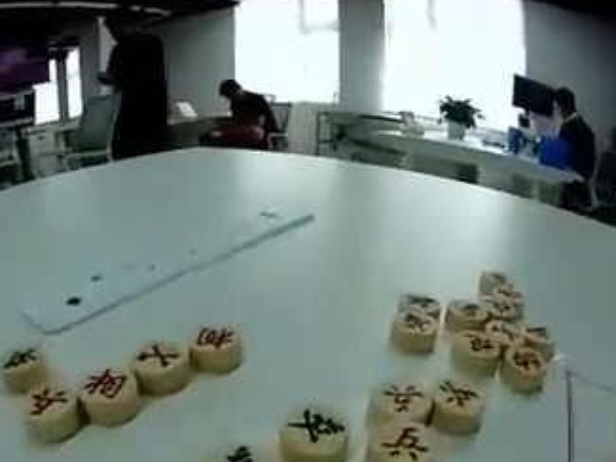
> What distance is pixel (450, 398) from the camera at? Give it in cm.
15.2
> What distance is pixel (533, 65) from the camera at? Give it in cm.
367.3
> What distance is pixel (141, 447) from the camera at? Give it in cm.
12.5
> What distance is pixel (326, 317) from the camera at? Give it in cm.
23.2
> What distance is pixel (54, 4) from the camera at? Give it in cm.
399.0
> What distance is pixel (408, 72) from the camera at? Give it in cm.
439.3
